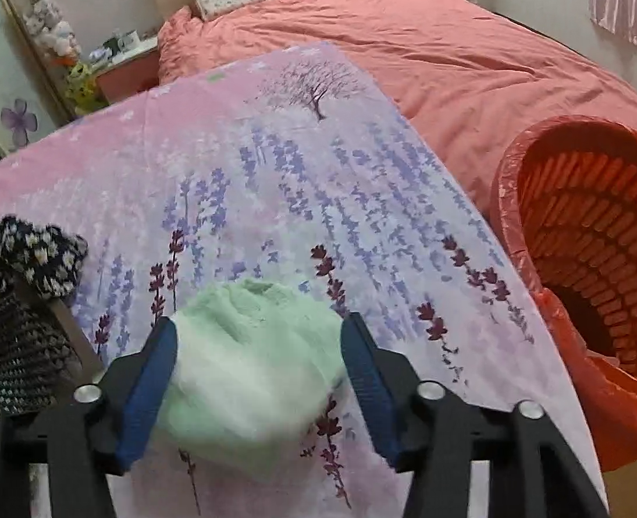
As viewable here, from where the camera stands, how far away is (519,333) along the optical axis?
149 millimetres

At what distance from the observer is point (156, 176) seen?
0.254m

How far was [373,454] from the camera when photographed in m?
0.128

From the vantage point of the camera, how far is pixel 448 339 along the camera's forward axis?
154 mm

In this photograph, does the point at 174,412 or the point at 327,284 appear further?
the point at 327,284

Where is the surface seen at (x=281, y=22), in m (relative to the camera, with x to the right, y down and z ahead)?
(-0.119, -0.960, 1.229)

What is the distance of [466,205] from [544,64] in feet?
3.406

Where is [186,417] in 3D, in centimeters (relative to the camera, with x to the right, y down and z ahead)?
(-4.0, 5.1, 10.1)

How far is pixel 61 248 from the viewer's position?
0.184 meters

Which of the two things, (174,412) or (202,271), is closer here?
(174,412)

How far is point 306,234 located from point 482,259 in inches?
3.88

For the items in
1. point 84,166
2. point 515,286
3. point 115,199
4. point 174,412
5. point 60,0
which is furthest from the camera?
point 60,0

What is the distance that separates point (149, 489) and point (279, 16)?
68.78 inches

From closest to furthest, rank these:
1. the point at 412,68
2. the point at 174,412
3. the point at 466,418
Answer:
the point at 466,418
the point at 174,412
the point at 412,68

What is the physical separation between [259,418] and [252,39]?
141.3 cm

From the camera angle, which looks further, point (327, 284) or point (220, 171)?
point (220, 171)

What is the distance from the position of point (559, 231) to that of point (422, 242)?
0.265 m

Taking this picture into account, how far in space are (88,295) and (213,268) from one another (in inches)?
3.40

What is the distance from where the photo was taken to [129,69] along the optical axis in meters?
1.520

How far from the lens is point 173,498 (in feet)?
0.393

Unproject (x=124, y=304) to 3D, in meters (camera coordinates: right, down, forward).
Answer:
(-0.111, 0.028, 0.184)

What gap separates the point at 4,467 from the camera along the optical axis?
1.58 inches

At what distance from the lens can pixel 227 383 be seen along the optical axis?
0.105 metres
